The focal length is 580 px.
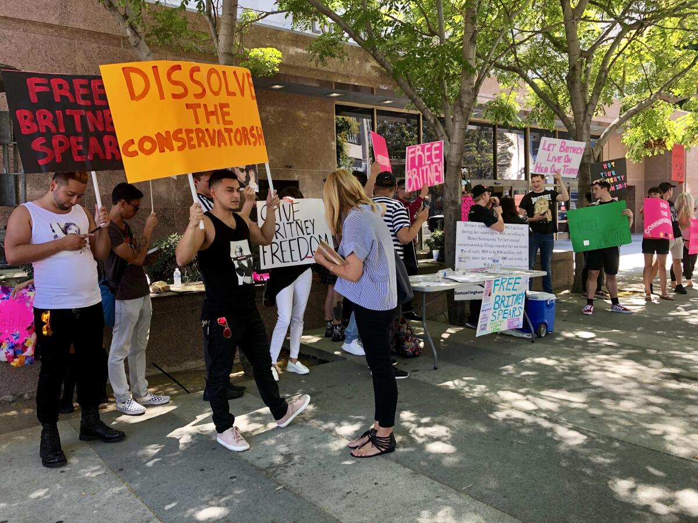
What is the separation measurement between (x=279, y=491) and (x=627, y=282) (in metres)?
10.4

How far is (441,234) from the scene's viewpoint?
35.0ft

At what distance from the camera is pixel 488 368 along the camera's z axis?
19.2 ft

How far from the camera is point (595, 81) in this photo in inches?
432

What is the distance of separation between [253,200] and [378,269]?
143 centimetres

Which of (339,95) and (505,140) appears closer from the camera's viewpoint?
(339,95)

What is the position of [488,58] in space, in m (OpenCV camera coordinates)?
(1.87, -2.72, 7.79)

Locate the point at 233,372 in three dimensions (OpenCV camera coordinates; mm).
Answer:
(-1284, 1233, 6457)

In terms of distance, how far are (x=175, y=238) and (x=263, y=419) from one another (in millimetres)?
4772

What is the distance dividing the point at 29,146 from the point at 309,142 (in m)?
9.59

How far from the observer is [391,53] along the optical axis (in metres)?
8.49

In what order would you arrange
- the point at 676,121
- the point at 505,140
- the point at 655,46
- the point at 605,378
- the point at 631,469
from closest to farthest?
the point at 631,469
the point at 605,378
the point at 655,46
the point at 676,121
the point at 505,140

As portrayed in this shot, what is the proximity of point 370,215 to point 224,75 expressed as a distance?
1.72 metres

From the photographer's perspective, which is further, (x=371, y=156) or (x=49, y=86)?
(x=371, y=156)

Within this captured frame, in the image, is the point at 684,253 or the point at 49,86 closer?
the point at 49,86

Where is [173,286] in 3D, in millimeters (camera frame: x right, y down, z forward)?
(-2050, 289, 6785)

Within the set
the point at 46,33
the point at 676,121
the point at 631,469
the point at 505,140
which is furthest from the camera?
the point at 505,140

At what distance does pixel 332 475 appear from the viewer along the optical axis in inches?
140

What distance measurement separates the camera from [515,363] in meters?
5.99

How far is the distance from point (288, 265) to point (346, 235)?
1972 mm

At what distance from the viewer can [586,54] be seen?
10039 mm

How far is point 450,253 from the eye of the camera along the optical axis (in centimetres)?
786

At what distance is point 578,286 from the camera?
10375 mm
